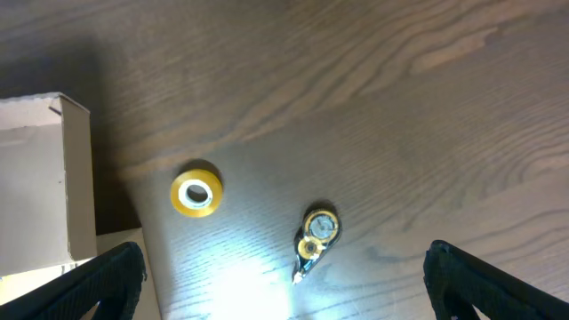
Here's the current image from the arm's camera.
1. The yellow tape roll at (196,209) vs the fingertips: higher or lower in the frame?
higher
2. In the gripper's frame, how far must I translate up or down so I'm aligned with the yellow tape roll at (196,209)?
11.7 cm down
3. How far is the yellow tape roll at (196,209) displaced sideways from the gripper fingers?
9.8 cm to the left
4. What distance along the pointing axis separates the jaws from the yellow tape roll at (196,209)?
20.1 cm
